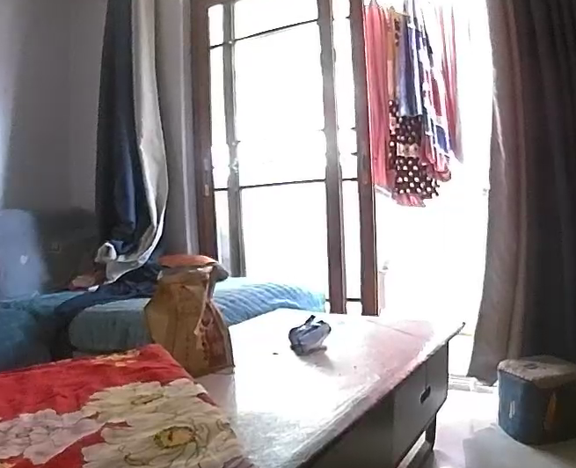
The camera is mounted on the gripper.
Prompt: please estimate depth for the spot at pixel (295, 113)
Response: 2.87 metres.

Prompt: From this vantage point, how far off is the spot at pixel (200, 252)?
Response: 3.11 metres.

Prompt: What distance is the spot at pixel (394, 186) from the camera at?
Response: 3.16 metres.

